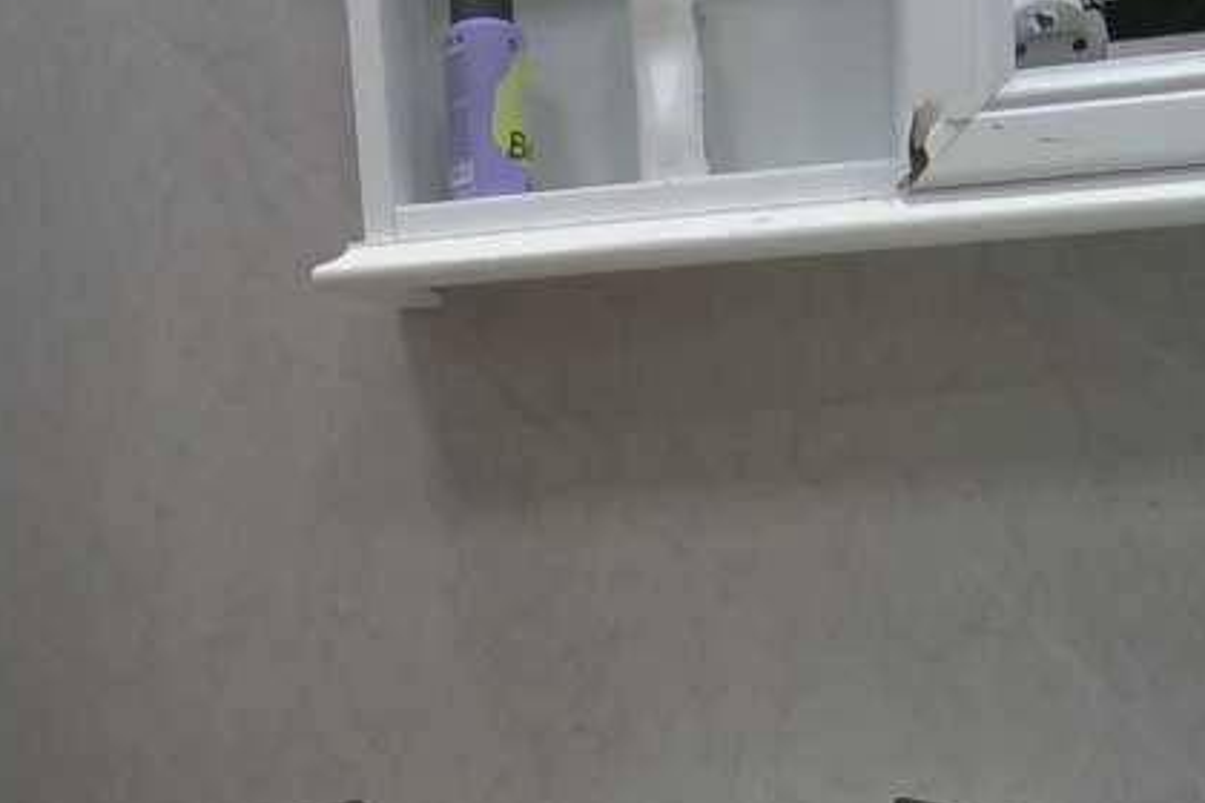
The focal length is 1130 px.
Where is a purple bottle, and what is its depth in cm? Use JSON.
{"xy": [489, 67], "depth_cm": 59.0}
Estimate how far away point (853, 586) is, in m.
0.66
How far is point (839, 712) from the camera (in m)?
0.67
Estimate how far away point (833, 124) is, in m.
0.64
